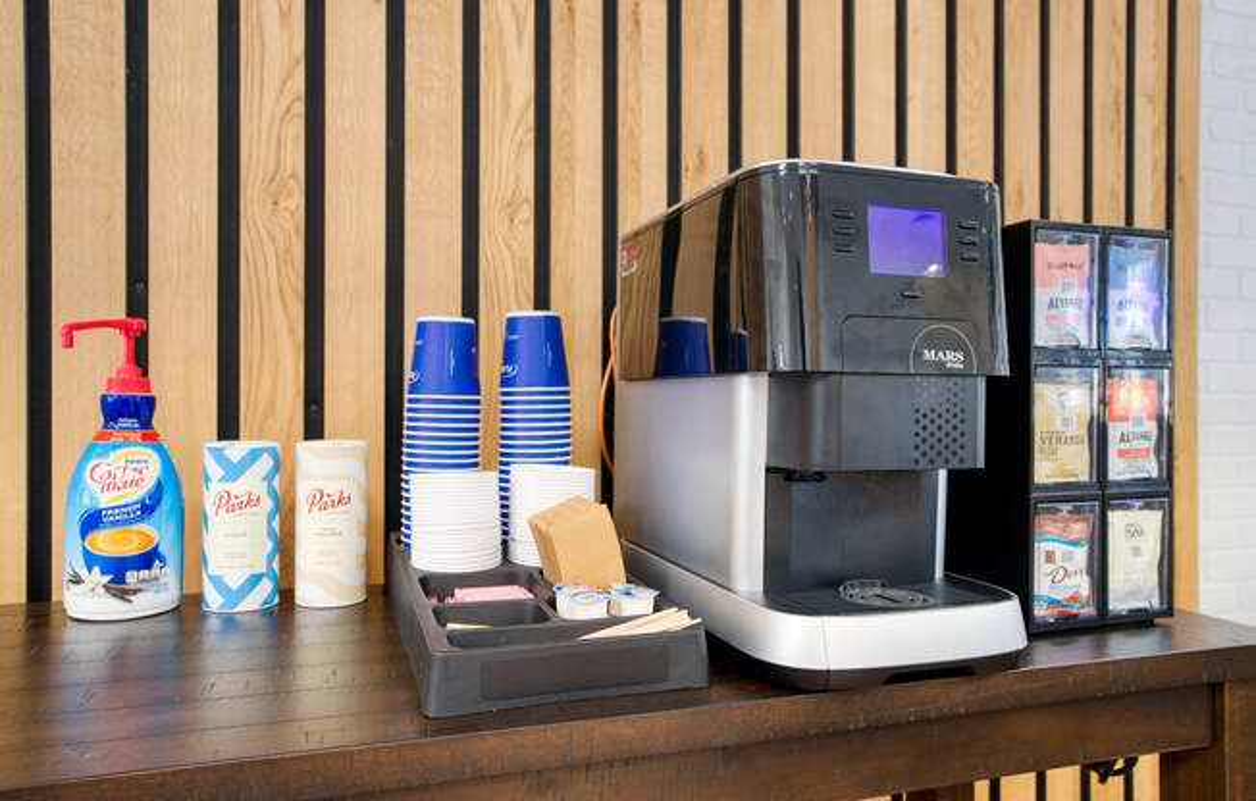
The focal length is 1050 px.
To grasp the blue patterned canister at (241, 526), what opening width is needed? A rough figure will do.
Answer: ~8 centimetres
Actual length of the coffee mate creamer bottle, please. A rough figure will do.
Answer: ~29 centimetres
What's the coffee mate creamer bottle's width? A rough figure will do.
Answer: ~11 centimetres
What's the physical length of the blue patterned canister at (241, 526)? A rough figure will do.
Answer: ~17 centimetres
